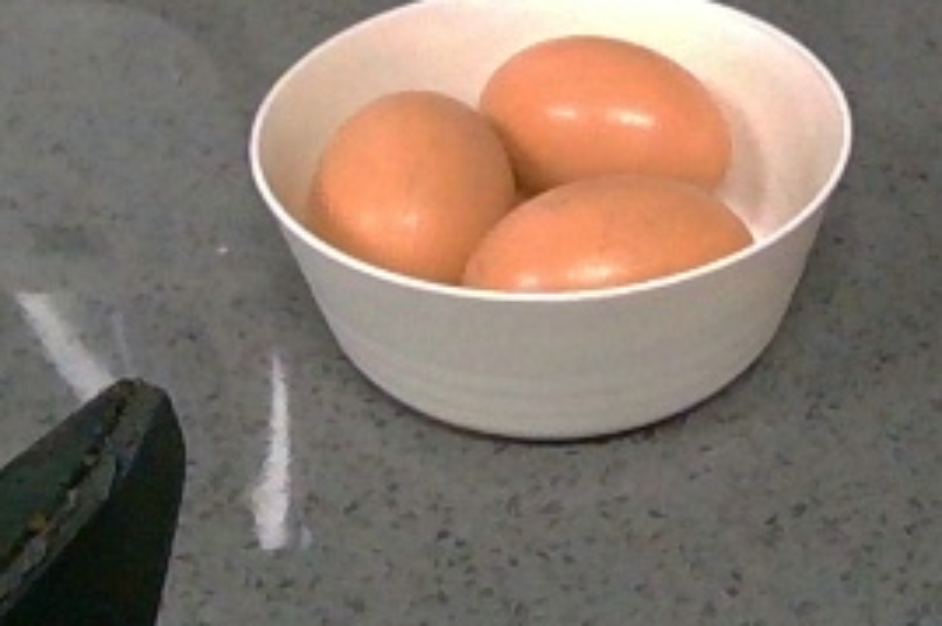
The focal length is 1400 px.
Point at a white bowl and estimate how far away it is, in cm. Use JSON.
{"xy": [600, 361], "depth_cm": 24.0}
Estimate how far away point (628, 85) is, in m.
0.295
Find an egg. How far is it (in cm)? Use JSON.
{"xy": [593, 232], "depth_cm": 24.8}
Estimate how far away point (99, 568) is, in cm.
8.9
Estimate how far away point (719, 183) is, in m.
0.300
